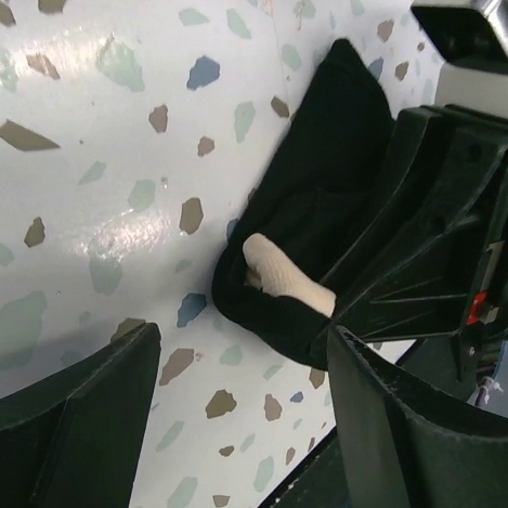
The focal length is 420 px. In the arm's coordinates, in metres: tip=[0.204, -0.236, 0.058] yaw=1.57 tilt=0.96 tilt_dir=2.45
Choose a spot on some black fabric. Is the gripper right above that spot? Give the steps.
Black fabric: at (308, 200)
Where the gripper would land: (168, 305)
Error right in the picture ≈ 0.077 m
Error up in the picture ≈ 0.045 m
Picture right, in the arm's axes = (cos(yaw), sin(yaw)) = (cos(1.57), sin(1.57)) = (0.001, 1.000)
Picture up, in the arm's axes = (-sin(yaw), cos(yaw)) = (-1.000, 0.001)
Move = error right × picture right + error up × picture up = 0.077 × (0.001, 1.000) + 0.045 × (-1.000, 0.001) = (-0.045, 0.077) m
Target = tip + move = (0.204, -0.236) + (-0.045, 0.077) = (0.159, -0.159) m
Distance to move = √((-0.045)² + 0.077²) = 0.089 m
Lined up (within 0.02 m)? 0.089 ≥ 0.02, so no
